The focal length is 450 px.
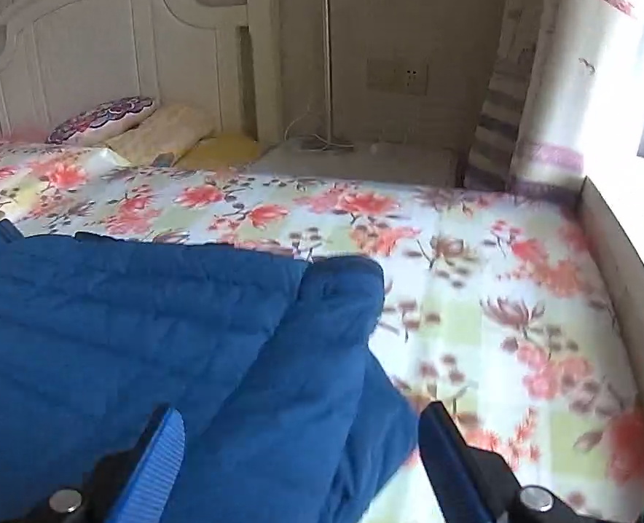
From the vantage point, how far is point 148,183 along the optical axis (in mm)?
671

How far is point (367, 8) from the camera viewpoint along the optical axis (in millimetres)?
1100

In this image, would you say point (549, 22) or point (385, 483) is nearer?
point (385, 483)

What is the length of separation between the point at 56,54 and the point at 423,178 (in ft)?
4.795

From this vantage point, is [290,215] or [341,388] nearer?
[341,388]

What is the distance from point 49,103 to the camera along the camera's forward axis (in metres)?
1.537

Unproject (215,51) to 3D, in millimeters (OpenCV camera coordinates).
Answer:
(-320, -656, 1261)

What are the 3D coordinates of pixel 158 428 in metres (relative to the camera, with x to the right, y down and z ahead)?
(-0.038, 0.039, 0.096)

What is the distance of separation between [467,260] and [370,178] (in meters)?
0.621

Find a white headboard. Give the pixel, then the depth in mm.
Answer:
(130, 38), 1309 mm

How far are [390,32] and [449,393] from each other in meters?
1.096

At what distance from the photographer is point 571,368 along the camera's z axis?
31.7 cm

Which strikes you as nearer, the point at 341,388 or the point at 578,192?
the point at 341,388

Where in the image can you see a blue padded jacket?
(71, 344)

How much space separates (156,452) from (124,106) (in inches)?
52.81

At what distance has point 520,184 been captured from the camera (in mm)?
561

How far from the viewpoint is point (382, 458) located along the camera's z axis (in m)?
0.244

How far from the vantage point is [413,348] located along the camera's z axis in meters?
0.347

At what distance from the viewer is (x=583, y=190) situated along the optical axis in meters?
0.530
